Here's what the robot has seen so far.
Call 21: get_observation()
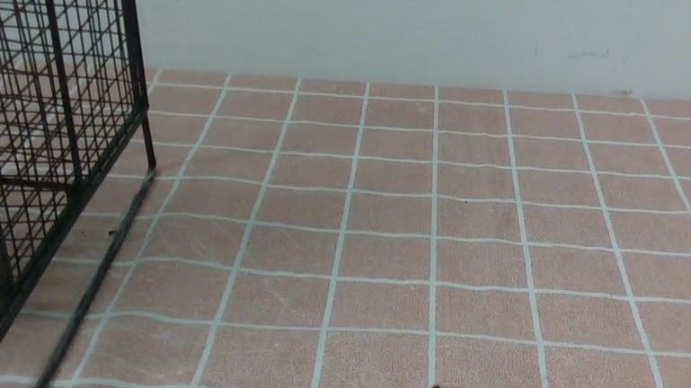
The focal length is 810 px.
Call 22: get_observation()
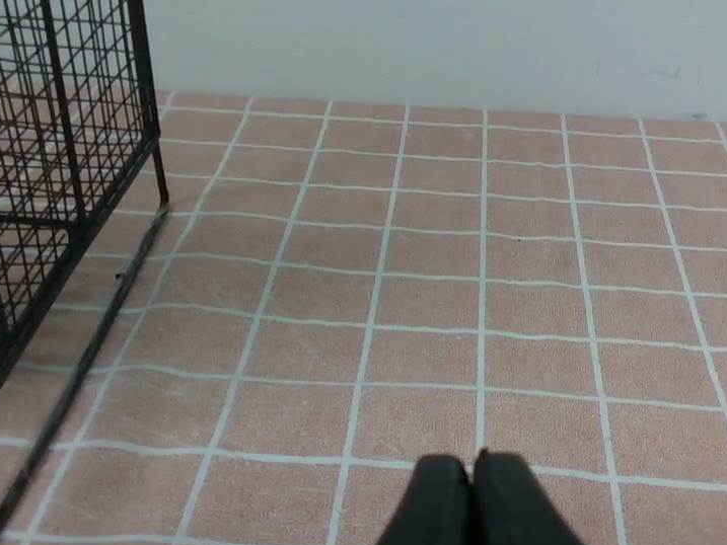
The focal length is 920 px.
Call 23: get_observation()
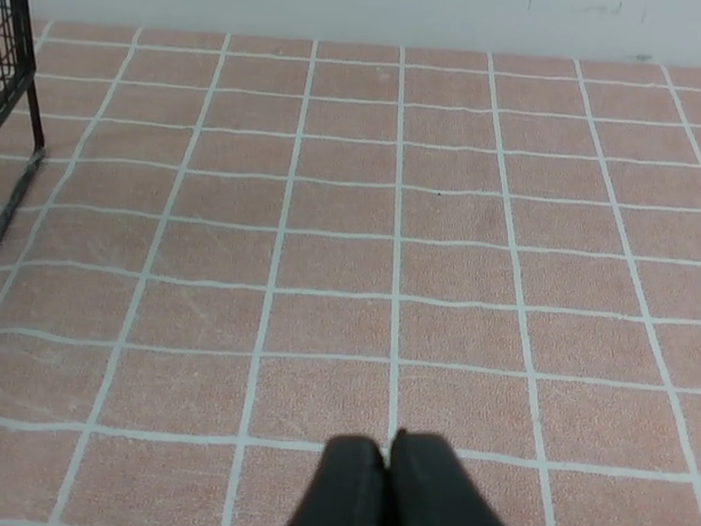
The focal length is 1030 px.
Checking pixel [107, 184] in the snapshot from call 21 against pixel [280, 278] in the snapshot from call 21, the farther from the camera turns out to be pixel [107, 184] in the snapshot from call 21.
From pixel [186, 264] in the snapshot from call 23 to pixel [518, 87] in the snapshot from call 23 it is 0.234 m.
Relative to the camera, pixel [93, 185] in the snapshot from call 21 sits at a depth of 0.405 m.
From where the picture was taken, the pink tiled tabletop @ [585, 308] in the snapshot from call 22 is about 0.422 m away.
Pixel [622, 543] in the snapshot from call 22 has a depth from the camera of 0.314 m.
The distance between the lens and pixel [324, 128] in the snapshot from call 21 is 0.543 m.
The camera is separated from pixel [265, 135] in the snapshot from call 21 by 0.534 m.
